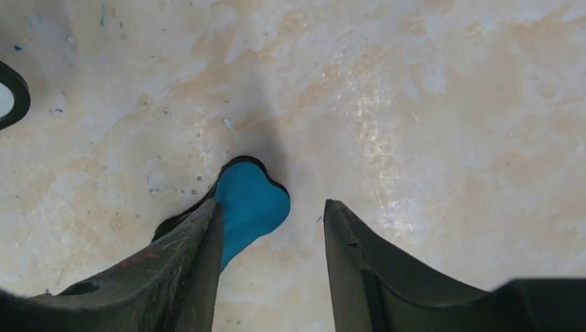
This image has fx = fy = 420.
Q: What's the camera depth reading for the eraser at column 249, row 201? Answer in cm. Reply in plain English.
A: It's 19.6 centimeters away.
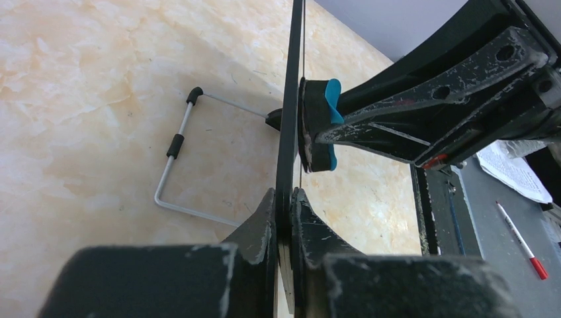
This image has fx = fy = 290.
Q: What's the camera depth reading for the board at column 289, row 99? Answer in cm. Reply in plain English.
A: It's 12.4 centimeters away.
